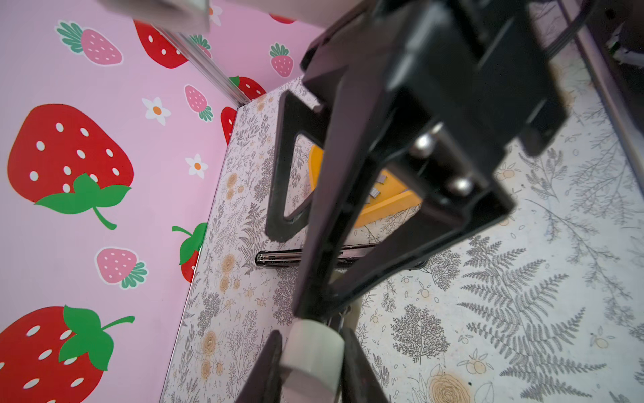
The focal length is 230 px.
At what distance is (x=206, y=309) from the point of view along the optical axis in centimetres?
48.6

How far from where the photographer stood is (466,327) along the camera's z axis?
0.25m

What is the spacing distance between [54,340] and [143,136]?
395 millimetres

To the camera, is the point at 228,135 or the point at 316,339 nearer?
the point at 316,339

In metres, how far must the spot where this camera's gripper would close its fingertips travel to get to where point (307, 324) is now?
0.02

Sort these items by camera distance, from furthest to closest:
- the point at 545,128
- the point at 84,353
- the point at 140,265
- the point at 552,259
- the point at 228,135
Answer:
the point at 228,135
the point at 140,265
the point at 84,353
the point at 552,259
the point at 545,128

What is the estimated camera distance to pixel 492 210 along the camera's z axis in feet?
0.25

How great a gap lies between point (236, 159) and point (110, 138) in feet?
0.86

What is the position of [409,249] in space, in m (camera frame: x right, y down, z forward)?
(0.036, 0.014, 0.084)

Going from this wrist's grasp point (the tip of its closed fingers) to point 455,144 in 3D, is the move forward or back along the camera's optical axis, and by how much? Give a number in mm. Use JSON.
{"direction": "back", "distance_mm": 34}

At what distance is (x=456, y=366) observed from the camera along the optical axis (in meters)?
0.25

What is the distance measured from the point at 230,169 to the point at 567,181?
640 millimetres

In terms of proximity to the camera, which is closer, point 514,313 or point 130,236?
point 514,313

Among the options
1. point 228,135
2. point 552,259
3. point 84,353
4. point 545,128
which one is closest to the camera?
point 545,128

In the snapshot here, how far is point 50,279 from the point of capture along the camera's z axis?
1.257 ft

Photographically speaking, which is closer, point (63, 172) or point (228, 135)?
point (63, 172)

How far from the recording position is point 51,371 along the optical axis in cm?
37.2

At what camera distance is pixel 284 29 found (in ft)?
1.85

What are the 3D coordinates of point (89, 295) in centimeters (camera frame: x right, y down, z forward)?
(-41.8, 14.5, 42.0)

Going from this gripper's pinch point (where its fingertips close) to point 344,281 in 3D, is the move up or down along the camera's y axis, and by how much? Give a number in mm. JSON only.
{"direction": "up", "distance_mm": 25}

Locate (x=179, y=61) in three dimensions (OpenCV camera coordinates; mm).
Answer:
(-364, -381, 616)

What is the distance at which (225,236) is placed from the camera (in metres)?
0.54

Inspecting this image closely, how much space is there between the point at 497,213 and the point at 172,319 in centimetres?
64.8

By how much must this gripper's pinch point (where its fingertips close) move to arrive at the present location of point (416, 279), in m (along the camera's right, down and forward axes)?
(0.136, 0.033, 0.201)

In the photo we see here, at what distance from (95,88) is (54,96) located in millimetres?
69

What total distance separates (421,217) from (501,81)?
0.05 meters

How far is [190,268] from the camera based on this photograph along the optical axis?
1.902ft
